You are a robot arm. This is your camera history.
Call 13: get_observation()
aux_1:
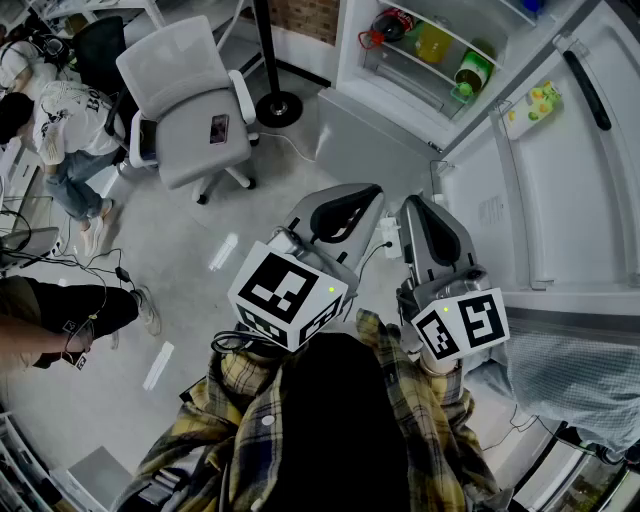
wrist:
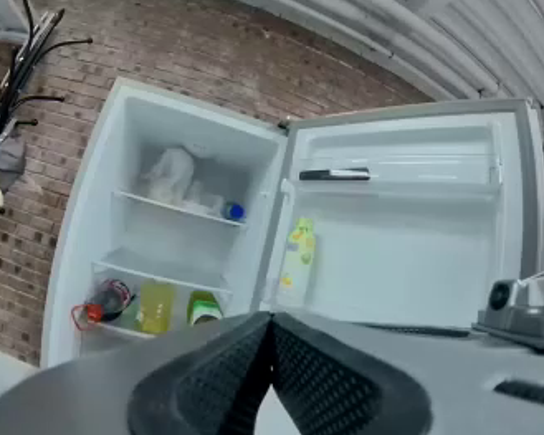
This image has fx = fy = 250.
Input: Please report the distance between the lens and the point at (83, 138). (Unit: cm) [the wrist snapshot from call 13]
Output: 97.4 cm
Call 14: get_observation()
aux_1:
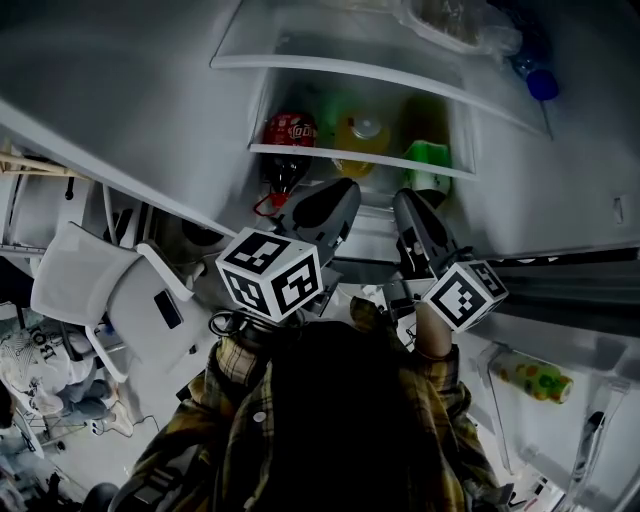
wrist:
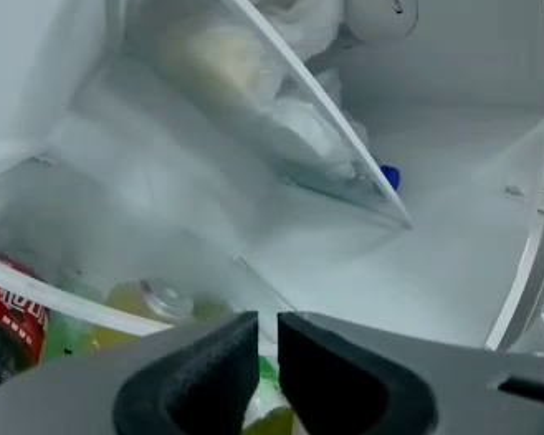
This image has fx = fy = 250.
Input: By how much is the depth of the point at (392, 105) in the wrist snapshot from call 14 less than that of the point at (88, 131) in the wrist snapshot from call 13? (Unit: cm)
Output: 57.4 cm
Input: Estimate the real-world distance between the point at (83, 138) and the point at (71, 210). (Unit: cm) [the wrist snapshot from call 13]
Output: 74.6 cm
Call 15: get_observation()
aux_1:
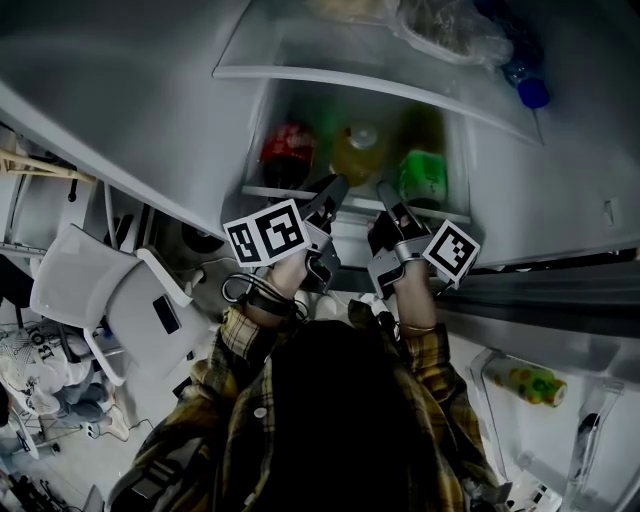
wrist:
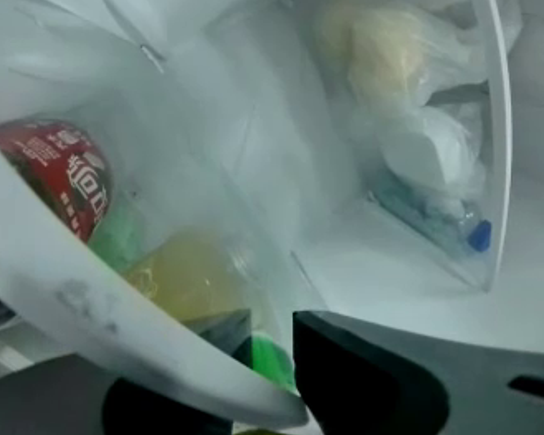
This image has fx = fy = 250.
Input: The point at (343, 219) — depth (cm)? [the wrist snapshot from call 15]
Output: 48.6 cm
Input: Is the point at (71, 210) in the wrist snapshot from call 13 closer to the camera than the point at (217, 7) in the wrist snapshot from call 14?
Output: no
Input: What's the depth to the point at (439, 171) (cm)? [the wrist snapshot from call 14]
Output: 31.4 cm
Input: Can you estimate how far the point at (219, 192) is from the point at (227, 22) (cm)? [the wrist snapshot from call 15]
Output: 25.4 cm
